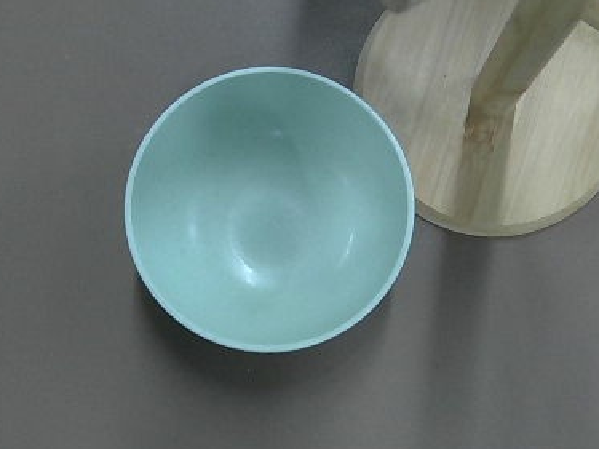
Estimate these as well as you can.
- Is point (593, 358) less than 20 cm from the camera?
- no
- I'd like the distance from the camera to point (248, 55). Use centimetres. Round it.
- Approximately 41 cm.
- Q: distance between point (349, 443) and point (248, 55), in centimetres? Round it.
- ~22 cm
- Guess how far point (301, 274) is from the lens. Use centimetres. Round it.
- Somewhere near 38 cm.
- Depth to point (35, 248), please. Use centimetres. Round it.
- Around 40 cm.
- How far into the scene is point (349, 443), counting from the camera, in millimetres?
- Roughly 379 mm.
